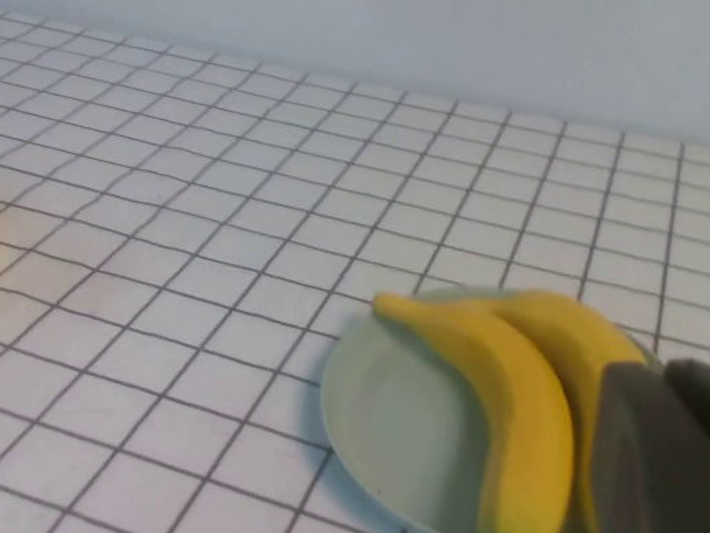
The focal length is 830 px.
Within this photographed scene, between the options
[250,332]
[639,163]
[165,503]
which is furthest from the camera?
[639,163]

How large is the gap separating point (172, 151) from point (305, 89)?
18.0cm

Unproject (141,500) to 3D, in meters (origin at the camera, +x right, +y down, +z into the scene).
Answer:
(-0.101, 0.111, 0.392)

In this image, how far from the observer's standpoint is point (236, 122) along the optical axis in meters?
0.745

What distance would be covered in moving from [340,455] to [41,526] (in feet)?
0.460

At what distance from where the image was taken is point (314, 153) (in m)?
0.703

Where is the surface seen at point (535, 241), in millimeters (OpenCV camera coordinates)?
(132, -18, 605)

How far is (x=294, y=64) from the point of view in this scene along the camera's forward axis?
0.814 metres

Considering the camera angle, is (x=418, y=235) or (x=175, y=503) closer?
(x=175, y=503)

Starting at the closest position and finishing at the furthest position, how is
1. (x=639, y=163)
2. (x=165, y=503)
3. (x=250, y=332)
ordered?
(x=165, y=503) < (x=250, y=332) < (x=639, y=163)

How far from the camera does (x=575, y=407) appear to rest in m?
0.412

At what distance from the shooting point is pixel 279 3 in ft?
2.571

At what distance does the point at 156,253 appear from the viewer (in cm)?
56.4

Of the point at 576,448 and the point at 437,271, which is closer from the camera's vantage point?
the point at 576,448

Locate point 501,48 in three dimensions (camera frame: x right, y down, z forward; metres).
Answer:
(0.128, -0.190, 0.727)

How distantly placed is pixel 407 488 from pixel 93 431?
0.165m

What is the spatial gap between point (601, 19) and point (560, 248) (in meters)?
0.217

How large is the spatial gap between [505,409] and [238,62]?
57.4cm

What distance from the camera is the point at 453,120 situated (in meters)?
0.775

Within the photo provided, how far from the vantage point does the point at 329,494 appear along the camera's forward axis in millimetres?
400

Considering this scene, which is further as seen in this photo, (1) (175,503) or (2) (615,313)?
(2) (615,313)

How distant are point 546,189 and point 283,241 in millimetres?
229

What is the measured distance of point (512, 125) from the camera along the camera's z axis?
2.529ft
